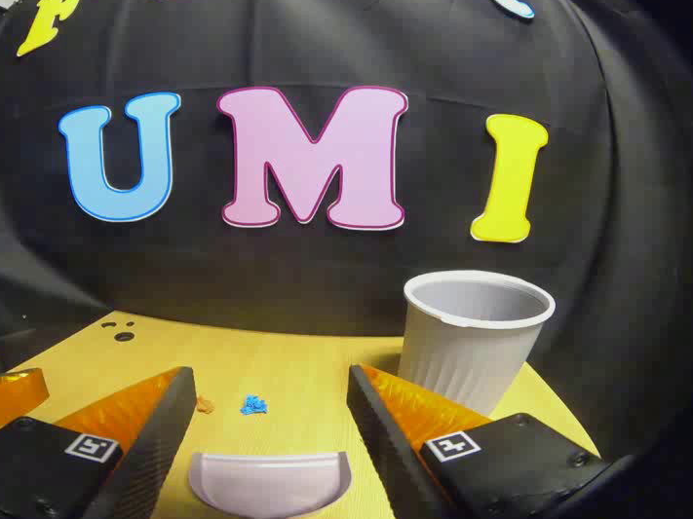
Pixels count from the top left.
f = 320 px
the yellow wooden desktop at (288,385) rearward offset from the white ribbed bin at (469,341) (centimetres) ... 20.1
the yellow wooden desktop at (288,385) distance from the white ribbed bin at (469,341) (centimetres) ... 36.2
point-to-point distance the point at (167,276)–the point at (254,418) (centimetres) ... 43.6
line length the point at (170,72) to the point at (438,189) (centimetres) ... 65.8
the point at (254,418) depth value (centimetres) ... 44.0
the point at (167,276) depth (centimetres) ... 65.2
